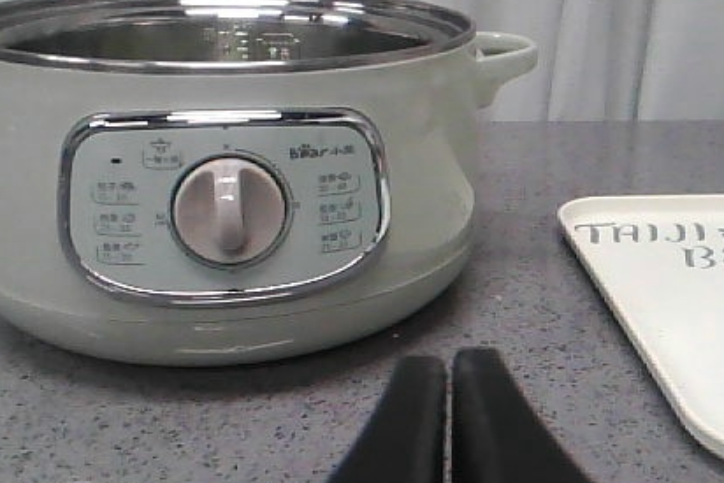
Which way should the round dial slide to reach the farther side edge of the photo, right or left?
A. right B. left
A.
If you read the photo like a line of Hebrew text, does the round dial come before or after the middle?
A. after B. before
A.
